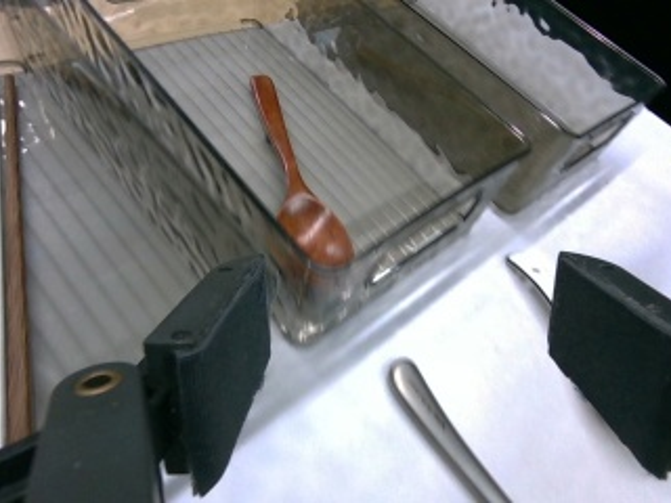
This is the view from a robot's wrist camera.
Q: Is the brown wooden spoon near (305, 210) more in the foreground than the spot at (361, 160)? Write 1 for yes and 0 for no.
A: 1
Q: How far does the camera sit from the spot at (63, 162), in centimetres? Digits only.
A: 26.7
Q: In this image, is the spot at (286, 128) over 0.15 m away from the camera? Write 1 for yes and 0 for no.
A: 1
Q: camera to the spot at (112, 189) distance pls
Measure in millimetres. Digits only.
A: 264
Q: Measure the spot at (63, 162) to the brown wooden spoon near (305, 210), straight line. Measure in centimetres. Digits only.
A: 13.7
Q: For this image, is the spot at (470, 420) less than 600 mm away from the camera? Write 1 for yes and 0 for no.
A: 1
